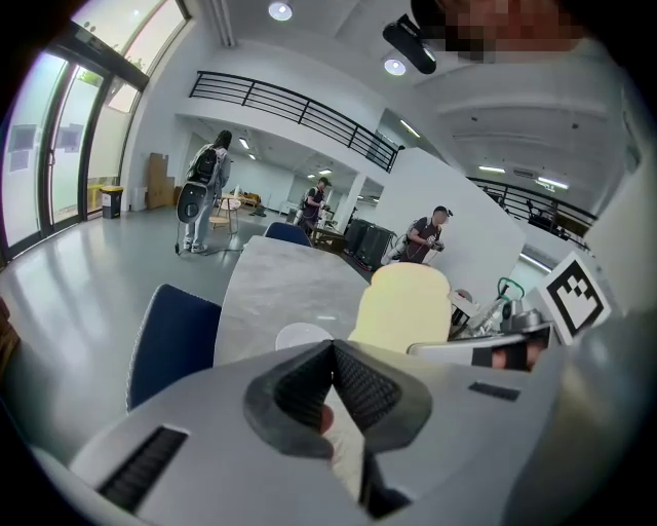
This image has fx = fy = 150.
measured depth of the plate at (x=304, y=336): 13.9 inches
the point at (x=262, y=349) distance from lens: 11.2 inches
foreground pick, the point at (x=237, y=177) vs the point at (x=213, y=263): the point at (x=213, y=263)
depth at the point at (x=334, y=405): 9.0 inches
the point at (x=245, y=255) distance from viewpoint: 24.3 inches
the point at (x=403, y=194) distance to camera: 138.4 inches
